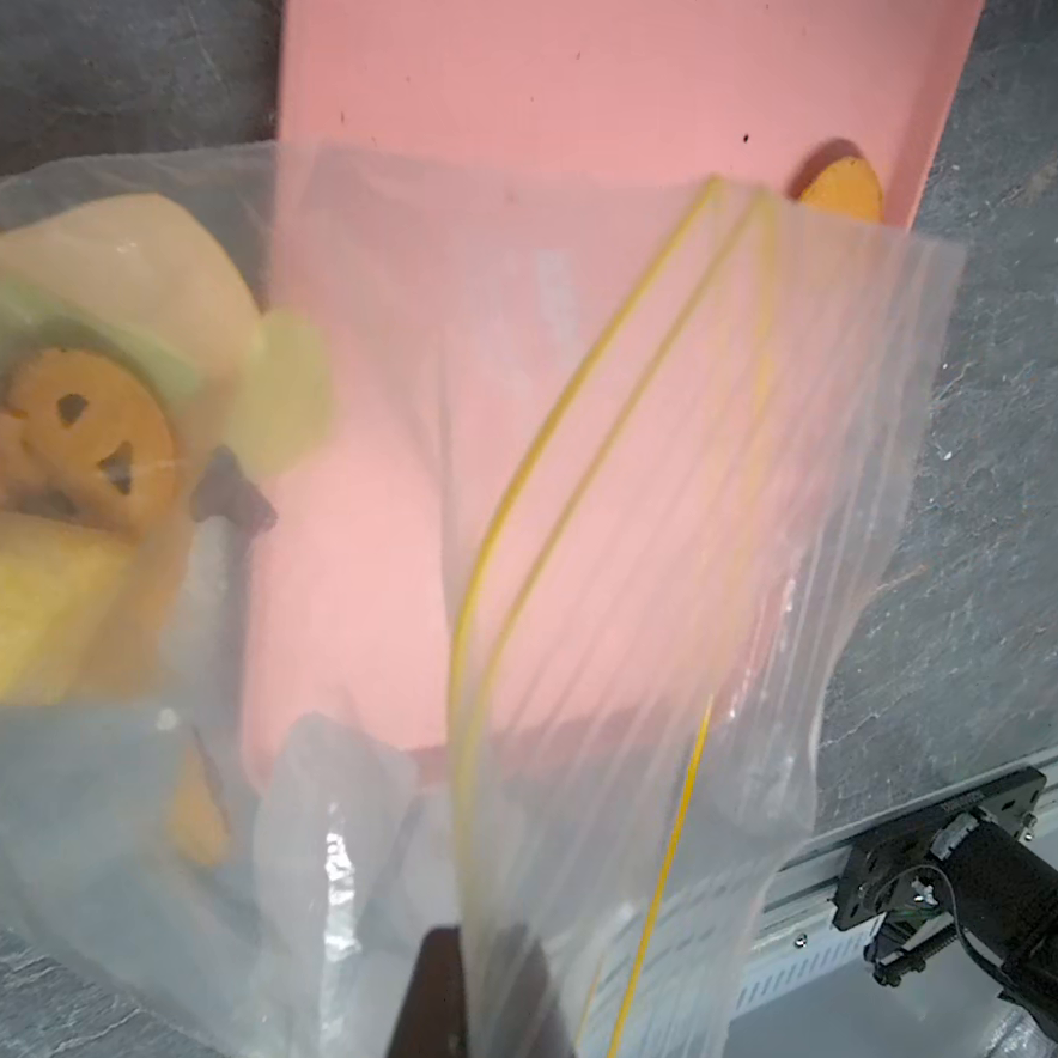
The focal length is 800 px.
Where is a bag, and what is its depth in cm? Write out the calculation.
Location: (341, 500)
Edges: (222, 1047), (320, 147)
Apparent span = √((320 − 222)² + (1047 − 147)²) = 905 px
Physical span ≈ 27.8 cm
Distance = focal length × physical span / apparent span = 800 × 27.8 / 905 = 24.6 cm
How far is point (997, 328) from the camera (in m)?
0.351
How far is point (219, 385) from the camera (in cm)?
19.5
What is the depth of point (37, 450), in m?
0.175
